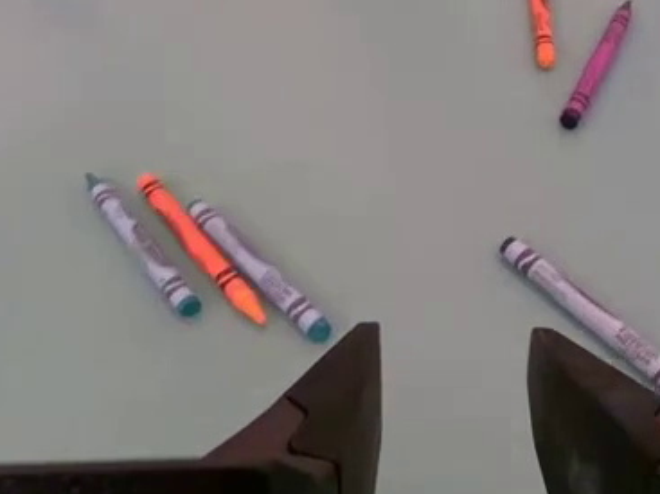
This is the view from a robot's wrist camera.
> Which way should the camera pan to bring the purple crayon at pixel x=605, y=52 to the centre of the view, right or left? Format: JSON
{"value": "right"}
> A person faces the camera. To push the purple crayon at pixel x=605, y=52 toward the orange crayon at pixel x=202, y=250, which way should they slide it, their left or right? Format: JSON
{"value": "right"}
